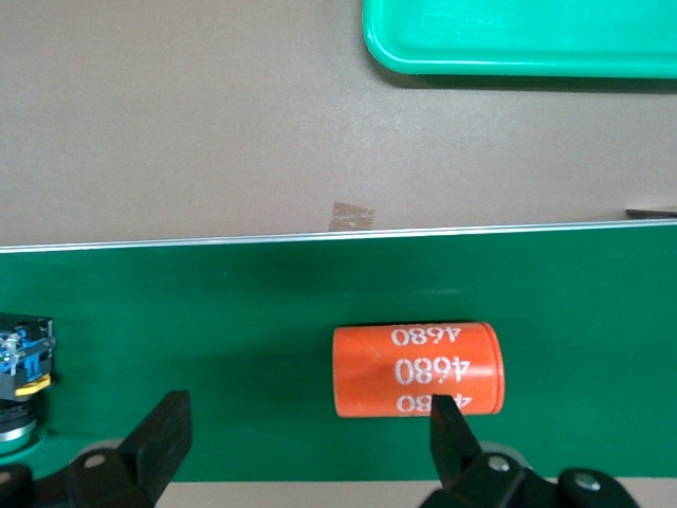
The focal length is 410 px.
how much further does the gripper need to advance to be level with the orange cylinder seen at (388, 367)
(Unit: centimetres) 4
